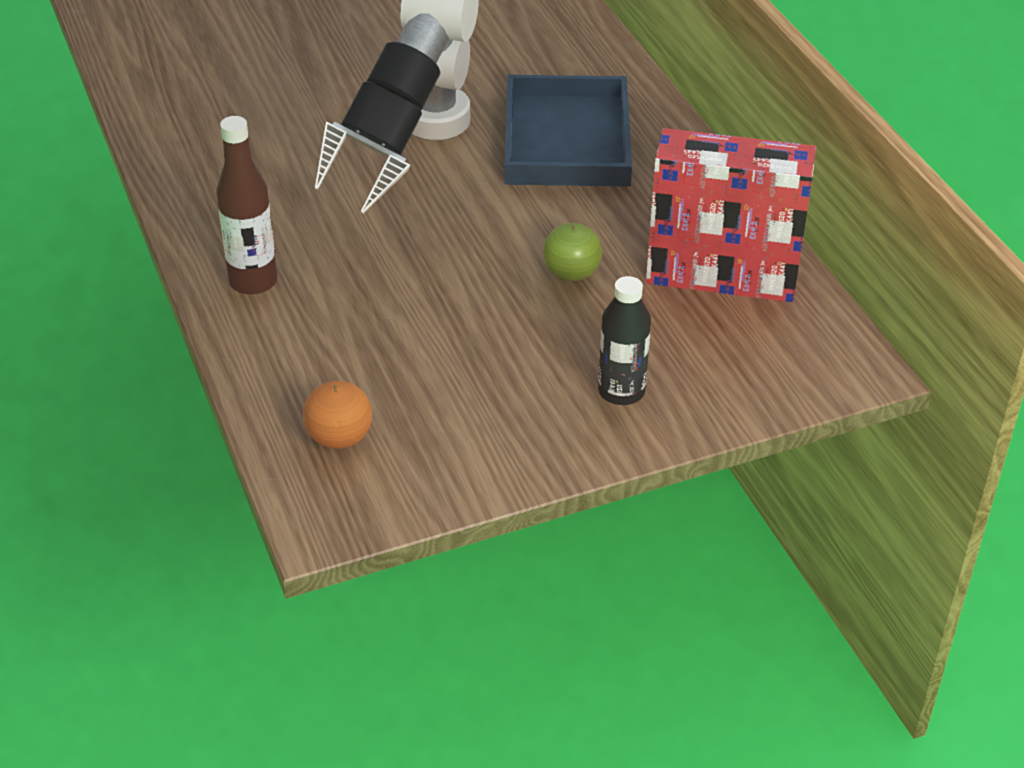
Input: nearer the camera? the bottle at [624, 345] or pixel [586, 88]
Use a full sentence.
Output: In this photo, of the bottle at [624, 345] and pixel [586, 88], the one closer to the camera is the bottle at [624, 345].
Input: nearer the camera? the box at [729, 214] or the tray at [567, 131]
Use a full sentence.
Output: In this photo, of the box at [729, 214] and the tray at [567, 131], the one closer to the camera is the box.
Input: nearer the camera? pixel [220, 153] or pixel [1001, 607]
Use a full sentence.
Output: In this photo, of pixel [220, 153] and pixel [1001, 607], the one closer to the camera is pixel [220, 153].
Input: nearer the camera? pixel [336, 115] or pixel [777, 265]
Use a full sentence.
Output: In this photo, of pixel [336, 115] and pixel [777, 265], the one closer to the camera is pixel [777, 265].
Input: Can you tell if pixel [600, 107] is more than 1m away from the camera? Write 1 for yes and 0 for no.
Output: 1
Input: Please tell me the depth of pixel [722, 707] as seen from the camera. Use metres. Use a full sentence.
Output: Pixel [722, 707] has a depth from the camera of 2.56m.
Input: How much distance lies between the bottle at [624, 345] and the box at [729, 214], point to point, in metres? Use a full sentence.
Output: The box at [729, 214] lies at a distance from the bottle at [624, 345] of about 0.24m.
Input: Report the point-to-point distance between pixel [1001, 607] and pixel [336, 115]. Use metres. Use a full sentence.
Output: A straight line from pixel [1001, 607] to pixel [336, 115] would be 1.28m long.
